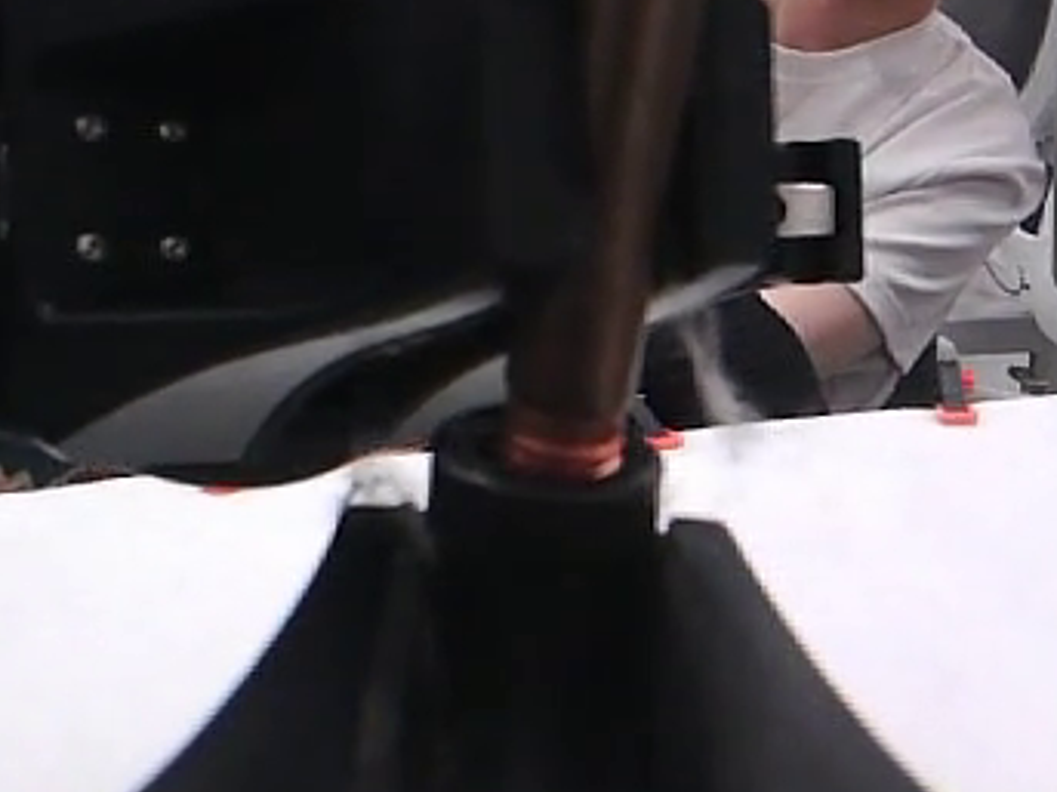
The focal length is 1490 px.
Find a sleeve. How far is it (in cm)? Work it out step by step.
Location: (947, 214)
Endpoints: (892, 183), (986, 257)
Apparent span = sqrt((986 - 892)^2 + (257 - 183)^2) = 120 px
Physical span ≈ 7.5 cm
Depth = focal length * physical span / apparent span = 1490 * 7.5 / 120 = 93.1 cm
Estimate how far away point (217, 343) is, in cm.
12.5
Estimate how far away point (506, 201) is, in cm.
10.3
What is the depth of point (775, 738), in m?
0.08
